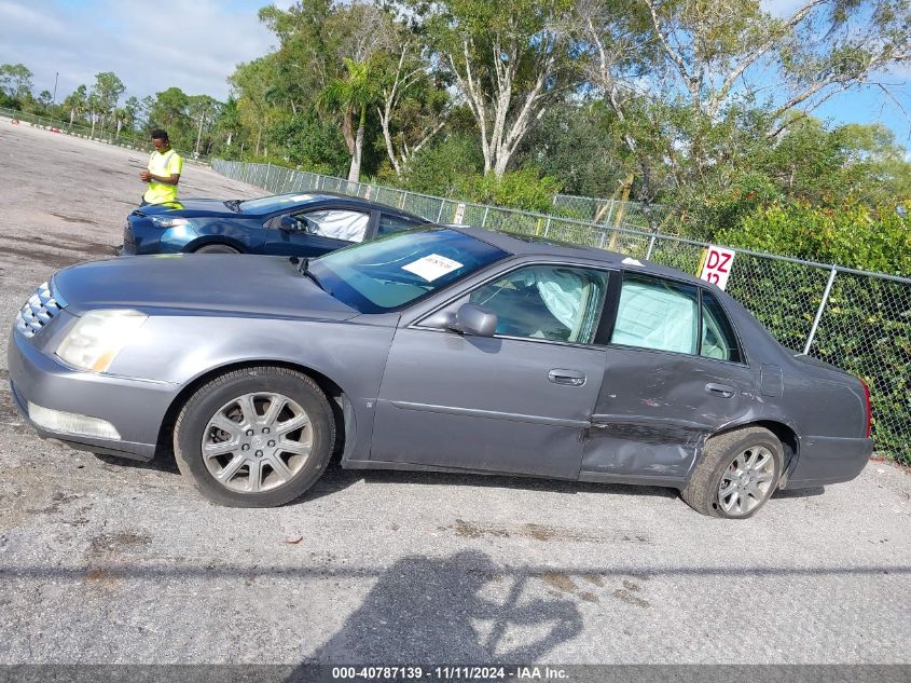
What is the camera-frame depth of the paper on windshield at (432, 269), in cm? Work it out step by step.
Edge pixels: (401, 268), (463, 264)
True span across the view: about 36.1 cm
Span in the image = sqrt((463 - 401)^2 + (268 - 264)^2) = 62 px
Focal length: about 750 px
Depth = focal length * true span / span in the image = 750 * 36.1 / 62 = 436.7 cm
